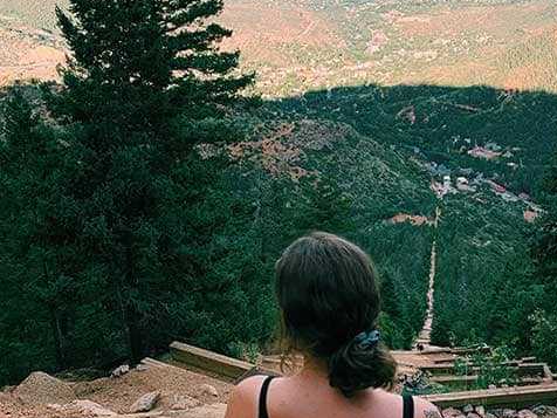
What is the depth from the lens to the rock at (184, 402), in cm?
734.8
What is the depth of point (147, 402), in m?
7.174
